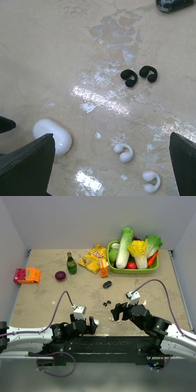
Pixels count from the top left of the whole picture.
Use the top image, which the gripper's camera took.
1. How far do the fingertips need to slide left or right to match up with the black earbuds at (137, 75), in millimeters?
right 37 mm
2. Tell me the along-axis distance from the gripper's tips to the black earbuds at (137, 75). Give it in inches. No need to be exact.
6 in
